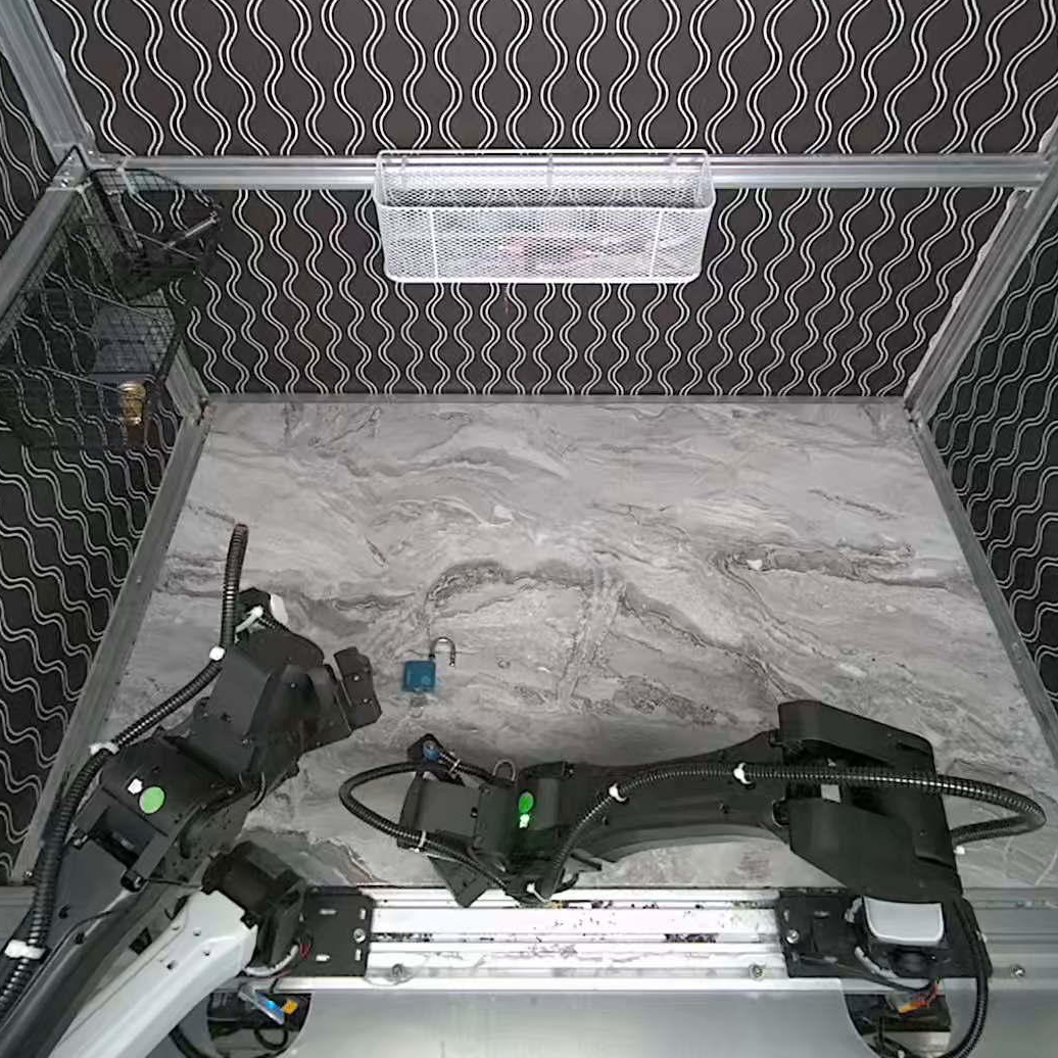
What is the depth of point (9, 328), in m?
0.755
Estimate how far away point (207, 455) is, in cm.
115.3
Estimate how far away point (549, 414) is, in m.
1.202
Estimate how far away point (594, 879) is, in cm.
79.8
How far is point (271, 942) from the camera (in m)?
0.662
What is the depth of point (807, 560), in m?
1.040
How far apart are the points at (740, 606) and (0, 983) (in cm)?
81.9
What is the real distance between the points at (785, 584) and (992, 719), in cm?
27.3
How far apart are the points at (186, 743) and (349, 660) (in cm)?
16.3
